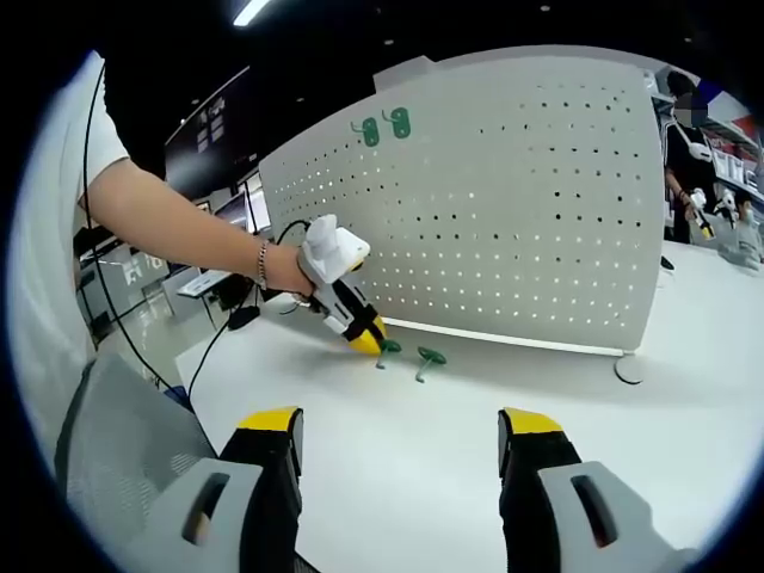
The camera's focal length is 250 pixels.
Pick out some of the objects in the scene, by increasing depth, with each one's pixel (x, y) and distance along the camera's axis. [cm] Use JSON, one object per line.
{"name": "white pegboard", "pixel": [515, 197], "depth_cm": 25.0}
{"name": "green hook", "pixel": [399, 118], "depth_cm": 27.6}
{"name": "green hook", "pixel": [369, 129], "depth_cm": 30.5}
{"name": "green hook", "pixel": [431, 356], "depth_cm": 33.0}
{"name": "green hook", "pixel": [389, 346], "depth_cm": 36.8}

